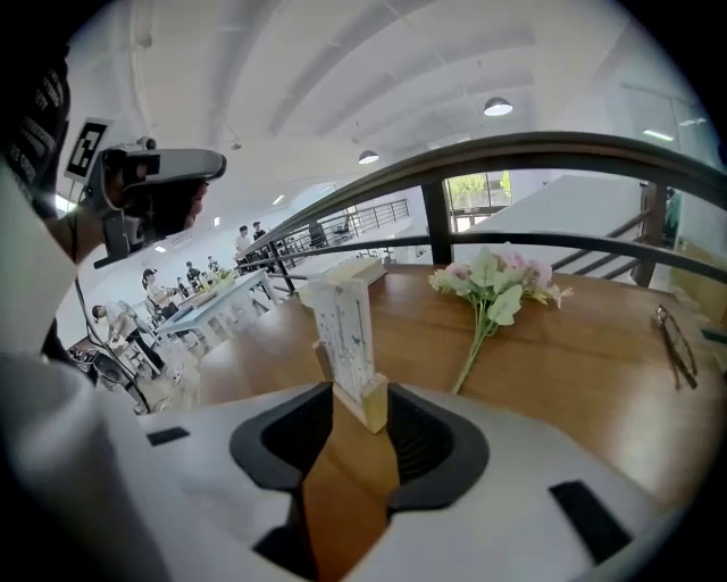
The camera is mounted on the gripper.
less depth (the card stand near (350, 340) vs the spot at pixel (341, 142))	The card stand near (350, 340).
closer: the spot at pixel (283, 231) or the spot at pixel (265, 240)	The spot at pixel (283, 231).
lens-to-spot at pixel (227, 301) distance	99.3 cm.
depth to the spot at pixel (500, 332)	18.7 cm.
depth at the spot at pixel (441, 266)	41.9 cm.
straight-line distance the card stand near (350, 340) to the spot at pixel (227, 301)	125.3 cm.
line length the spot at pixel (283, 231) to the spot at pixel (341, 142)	506.1 cm.
